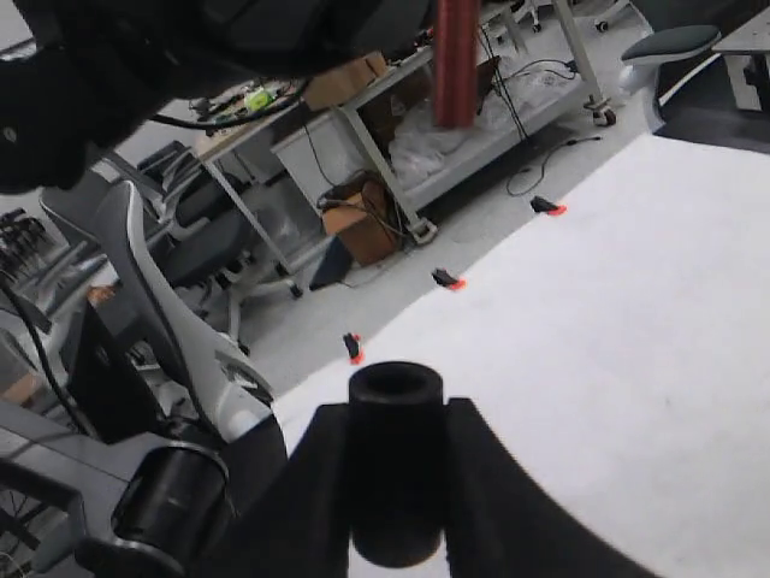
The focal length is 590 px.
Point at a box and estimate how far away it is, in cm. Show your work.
Pixel: (338, 84)
Edges: (305, 100), (386, 65)
Span in the image = √((386 - 305)² + (100 - 65)²) = 88 px
Real span ≈ 36.2 cm
Depth = focal length · real span / span in the image = 590 · 36.2 / 88 = 242.7 cm
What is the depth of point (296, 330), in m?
2.707
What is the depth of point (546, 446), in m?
0.485
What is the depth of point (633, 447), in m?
0.443
